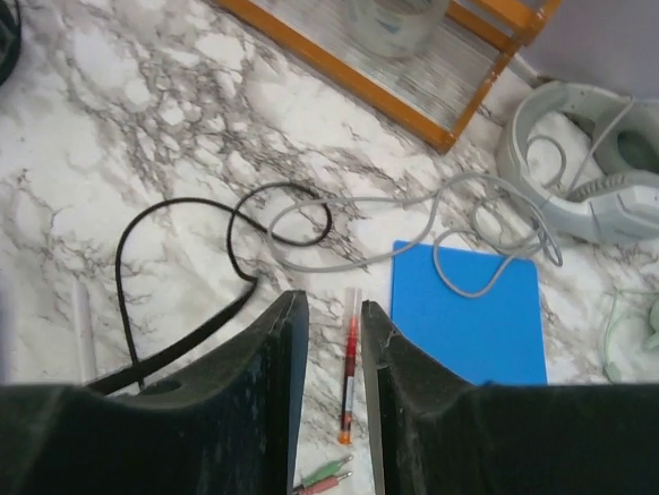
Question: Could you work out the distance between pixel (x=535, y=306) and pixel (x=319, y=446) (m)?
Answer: Pixel (x=535, y=306) and pixel (x=319, y=446) are 0.260 m apart.

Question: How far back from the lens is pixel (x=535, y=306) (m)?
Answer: Measured from the camera, pixel (x=535, y=306) is 0.455 m away.

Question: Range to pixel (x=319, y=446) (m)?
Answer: Pixel (x=319, y=446) has a depth from the camera of 0.392 m.

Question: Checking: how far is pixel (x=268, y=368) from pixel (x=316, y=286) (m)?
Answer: The distance separating pixel (x=268, y=368) and pixel (x=316, y=286) is roughly 0.335 m.

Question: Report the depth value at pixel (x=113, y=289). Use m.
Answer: In camera coordinates, pixel (x=113, y=289) has a depth of 0.406 m.

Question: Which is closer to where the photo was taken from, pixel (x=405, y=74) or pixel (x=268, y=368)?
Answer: Looking at pixel (x=405, y=74) and pixel (x=268, y=368), the camera sits closer to pixel (x=268, y=368).

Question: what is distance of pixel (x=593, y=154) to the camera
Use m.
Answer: The camera sees pixel (x=593, y=154) at a depth of 0.528 m.

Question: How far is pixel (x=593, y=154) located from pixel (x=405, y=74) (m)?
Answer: The estimated distance from pixel (x=405, y=74) to pixel (x=593, y=154) is 0.250 m.

